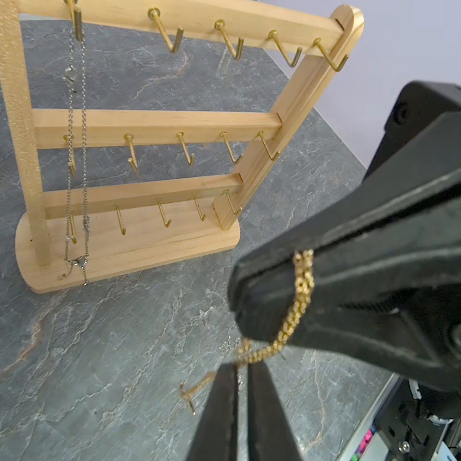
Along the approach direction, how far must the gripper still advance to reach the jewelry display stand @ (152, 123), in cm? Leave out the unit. 17.6
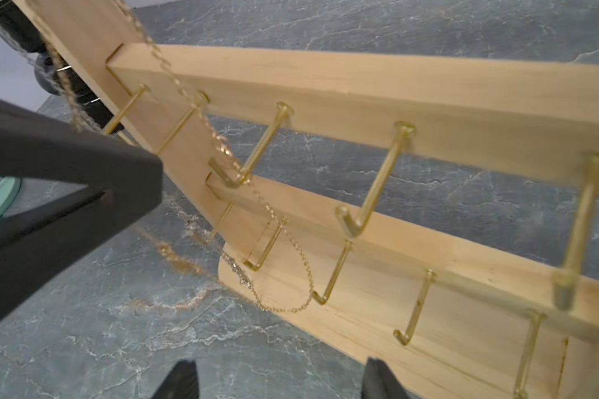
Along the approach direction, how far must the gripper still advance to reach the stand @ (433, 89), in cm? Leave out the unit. 2.5
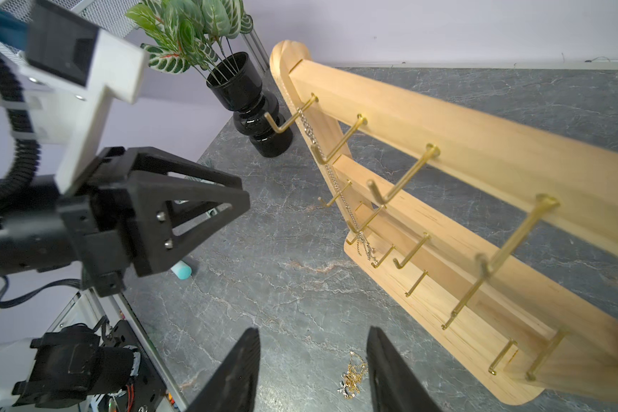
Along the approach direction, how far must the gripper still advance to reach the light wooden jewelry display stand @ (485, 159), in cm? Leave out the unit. 2.1
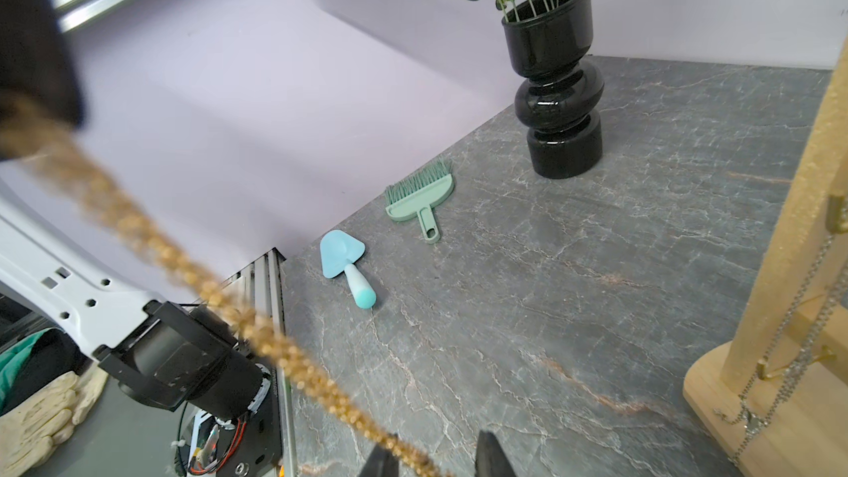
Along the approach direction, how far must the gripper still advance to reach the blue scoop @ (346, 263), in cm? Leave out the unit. 37.9
